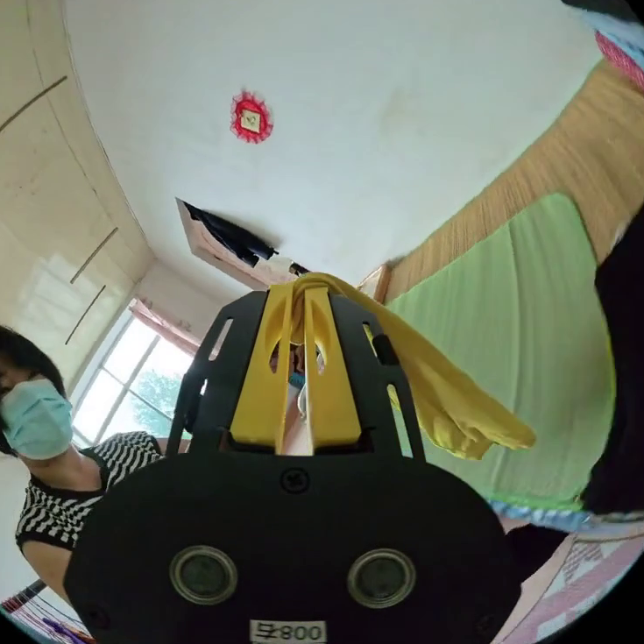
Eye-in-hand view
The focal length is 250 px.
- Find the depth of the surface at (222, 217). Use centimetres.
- 179.4cm
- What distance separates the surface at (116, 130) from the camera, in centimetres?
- 115.7cm
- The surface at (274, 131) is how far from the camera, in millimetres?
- 986mm
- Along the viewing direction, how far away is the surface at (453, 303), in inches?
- 33.5in
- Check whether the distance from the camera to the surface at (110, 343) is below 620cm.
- yep
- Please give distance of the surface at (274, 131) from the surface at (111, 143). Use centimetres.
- 177.4cm
